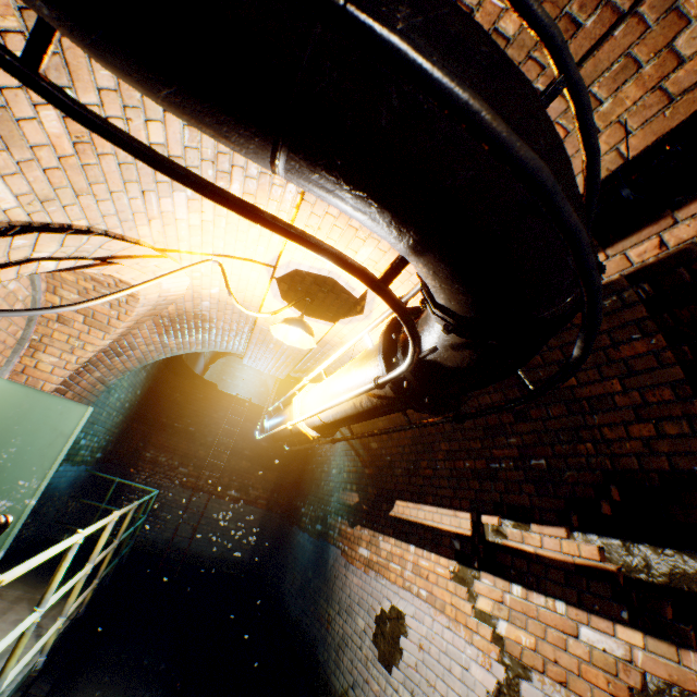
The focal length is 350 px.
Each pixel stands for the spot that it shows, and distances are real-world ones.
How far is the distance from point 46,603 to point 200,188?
10.6 feet

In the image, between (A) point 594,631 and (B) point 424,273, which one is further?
(A) point 594,631

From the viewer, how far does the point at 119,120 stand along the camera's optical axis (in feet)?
6.08

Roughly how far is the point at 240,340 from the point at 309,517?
4.55m

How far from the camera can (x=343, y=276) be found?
121 inches

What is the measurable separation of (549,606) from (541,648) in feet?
0.88

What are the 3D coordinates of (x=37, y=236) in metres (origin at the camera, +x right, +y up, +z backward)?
(-1.95, 0.70, -2.19)

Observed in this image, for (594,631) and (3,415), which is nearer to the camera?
(594,631)

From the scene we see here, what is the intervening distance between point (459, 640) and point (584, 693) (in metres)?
1.13

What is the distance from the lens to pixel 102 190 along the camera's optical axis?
7.29 feet

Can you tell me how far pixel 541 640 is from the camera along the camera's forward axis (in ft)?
7.82

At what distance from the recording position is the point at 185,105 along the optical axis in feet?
2.38

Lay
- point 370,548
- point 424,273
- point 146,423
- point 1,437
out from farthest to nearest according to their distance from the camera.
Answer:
point 146,423 > point 370,548 > point 1,437 > point 424,273

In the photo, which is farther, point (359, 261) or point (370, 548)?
point (370, 548)

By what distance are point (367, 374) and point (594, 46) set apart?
1.73 meters

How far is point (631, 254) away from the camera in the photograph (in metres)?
1.81

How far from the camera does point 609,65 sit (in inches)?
56.1

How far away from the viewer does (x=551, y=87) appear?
0.88 m

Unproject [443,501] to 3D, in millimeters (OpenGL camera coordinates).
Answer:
(1011, -1623, -3697)

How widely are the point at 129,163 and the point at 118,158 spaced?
7 centimetres

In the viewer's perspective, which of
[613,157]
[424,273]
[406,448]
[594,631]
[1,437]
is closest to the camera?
[424,273]

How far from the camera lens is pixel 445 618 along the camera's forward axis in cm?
321

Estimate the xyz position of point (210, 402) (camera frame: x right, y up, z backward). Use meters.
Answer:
(-3.97, -1.56, -10.05)
